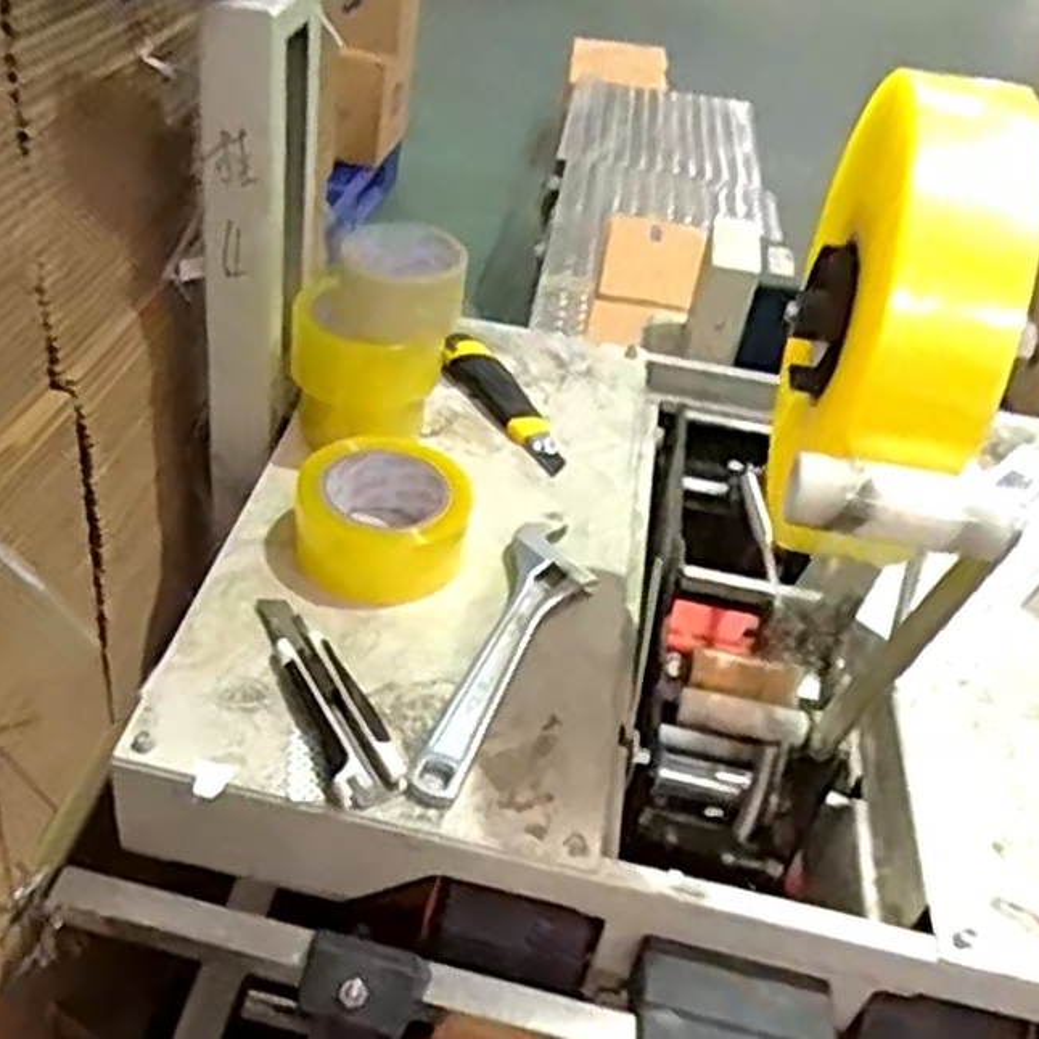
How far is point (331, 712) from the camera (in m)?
0.626
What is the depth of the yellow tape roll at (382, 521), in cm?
73.5
